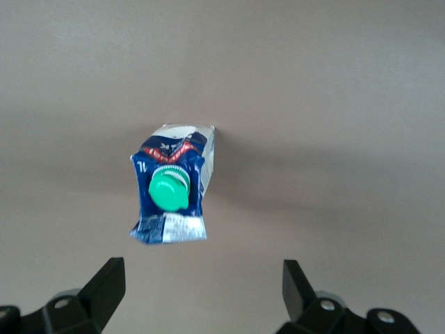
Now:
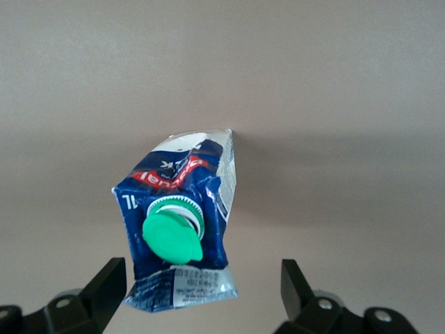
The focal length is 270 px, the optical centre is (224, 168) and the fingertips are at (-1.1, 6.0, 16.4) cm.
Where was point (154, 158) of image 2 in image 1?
[155, 140]
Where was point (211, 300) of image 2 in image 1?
[189, 239]
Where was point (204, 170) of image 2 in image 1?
[194, 152]
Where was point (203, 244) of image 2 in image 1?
[189, 199]
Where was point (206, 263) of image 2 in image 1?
[189, 213]
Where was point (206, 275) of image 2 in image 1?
[187, 222]
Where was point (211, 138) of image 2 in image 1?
[199, 131]
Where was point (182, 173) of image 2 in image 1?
[177, 153]
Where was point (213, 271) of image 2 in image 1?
[192, 219]
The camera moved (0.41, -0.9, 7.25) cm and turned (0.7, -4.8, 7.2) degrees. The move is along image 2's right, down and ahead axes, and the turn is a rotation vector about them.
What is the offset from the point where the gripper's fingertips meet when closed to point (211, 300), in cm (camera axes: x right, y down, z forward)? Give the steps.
Match in image 1: (189, 239)
Lens distortion: small
With the camera's turn undone = (189, 239) rotated by (-0.7, 4.8, -7.2) degrees = (221, 245)
Shift in y = 245 − 300 = -55 px
Pixels from centre = 245 − 168 = 77 px
Depth = (focal length × move down − pixels from centre × move ahead) / shift = (270 × (-0.9) − 77 × 7.25) / (-55) = (-243 − 558.25) / (-55) = -801.25 / (-55) = 14.6 cm
Right of the camera = (x − centre x) × depth / focal length = (211 − 224) × 14.6 / 270 = -0.7 cm
Down from the camera = (y − centre y) × depth / focal length = (300 − 168) × 14.6 / 270 = 7.1 cm
Offset = (right, down, depth) − fingertips = (-0.7, 7.1, 14.6) − (-1.1, 6.0, 16.4) = (0.4, 1.1, -1.8) cm
If I closed now, would that point be between the fingertips? maybe
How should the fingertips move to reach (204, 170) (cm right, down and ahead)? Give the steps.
Match in image 1: (194, 152)
Lens distortion: small
With the camera's turn undone = (194, 152) rotated by (-0.7, 4.8, -7.2) degrees = (215, 158)
Shift in y = 158 − 170 = -12 px
Pixels from centre = 158 − 168 = -10 px
Depth = (focal length × move down − pixels from centre × move ahead) / shift = (270 × (-0.9) − (-10) × 7.25) / (-12) = (-243 − (-72.5)) / (-12) = -170.5 / (-12) = 14.2 cm
Right of the camera = (x − centre x) × depth / focal length = (204 − 224) × 14.2 / 270 = -1.1 cm
Down from the camera = (y − centre y) × depth / focal length = (170 − 168) × 14.2 / 270 = 0.1 cm
Offset = (right, down, depth) − fingertips = (-1.1, 0.1, 14.2) − (-1.1, 6.0, 16.4) = (0.0, -5.9, -2.2) cm
If I closed now, would that point be between the fingertips? no
